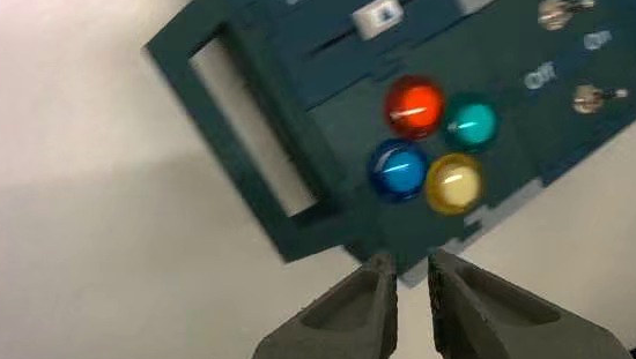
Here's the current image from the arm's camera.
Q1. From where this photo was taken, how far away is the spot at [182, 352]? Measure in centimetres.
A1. 33.1

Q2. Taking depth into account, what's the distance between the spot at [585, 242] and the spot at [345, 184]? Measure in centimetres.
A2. 26.5

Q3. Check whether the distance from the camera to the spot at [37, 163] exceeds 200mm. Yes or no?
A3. yes

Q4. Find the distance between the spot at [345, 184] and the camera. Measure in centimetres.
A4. 25.1

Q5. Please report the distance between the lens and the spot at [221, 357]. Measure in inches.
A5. 13.3

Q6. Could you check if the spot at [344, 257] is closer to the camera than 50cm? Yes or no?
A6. yes

